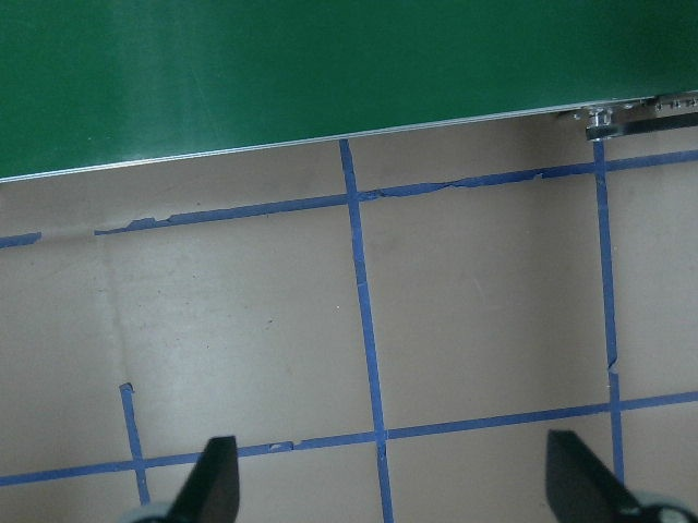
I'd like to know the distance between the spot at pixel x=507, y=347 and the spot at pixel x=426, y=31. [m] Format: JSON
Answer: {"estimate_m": 0.305}
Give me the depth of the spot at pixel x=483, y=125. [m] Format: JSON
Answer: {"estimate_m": 0.480}
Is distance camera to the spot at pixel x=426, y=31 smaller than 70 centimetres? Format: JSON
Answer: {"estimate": true}
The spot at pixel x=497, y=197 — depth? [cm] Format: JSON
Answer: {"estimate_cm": 48.8}
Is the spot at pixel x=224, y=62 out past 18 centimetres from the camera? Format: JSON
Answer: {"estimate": true}
